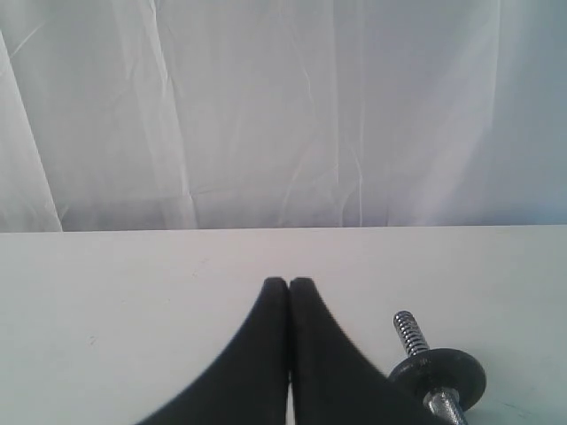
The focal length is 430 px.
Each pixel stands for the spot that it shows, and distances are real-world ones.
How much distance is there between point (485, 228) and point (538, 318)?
255 mm

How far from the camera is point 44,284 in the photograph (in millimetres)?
653

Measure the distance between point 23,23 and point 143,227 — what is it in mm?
400

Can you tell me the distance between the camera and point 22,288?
0.65m

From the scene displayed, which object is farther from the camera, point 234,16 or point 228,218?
point 228,218

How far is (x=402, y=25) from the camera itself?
0.67 metres

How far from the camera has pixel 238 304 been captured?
1.953 ft

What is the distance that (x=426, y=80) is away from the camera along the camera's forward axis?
700mm

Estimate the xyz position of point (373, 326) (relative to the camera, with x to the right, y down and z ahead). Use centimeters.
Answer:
(11.4, 16.6, 54.5)

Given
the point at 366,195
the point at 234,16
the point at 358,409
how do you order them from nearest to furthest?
the point at 358,409
the point at 234,16
the point at 366,195

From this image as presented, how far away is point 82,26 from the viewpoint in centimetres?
70.0

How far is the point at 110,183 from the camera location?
0.82 meters

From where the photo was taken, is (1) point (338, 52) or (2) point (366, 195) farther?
(2) point (366, 195)

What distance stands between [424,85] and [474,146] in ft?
0.46

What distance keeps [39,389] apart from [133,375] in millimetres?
95

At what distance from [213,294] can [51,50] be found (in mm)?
479

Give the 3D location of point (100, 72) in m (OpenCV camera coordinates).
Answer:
(-0.301, -0.201, 0.730)

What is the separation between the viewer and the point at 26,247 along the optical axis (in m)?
0.77

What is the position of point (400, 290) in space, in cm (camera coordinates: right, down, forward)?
(16.5, 13.7, 61.3)

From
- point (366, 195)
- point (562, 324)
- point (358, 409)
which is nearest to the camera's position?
point (358, 409)

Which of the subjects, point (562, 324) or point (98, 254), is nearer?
point (562, 324)

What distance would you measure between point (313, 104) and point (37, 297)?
0.51 m

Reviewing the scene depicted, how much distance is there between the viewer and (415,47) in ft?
2.23
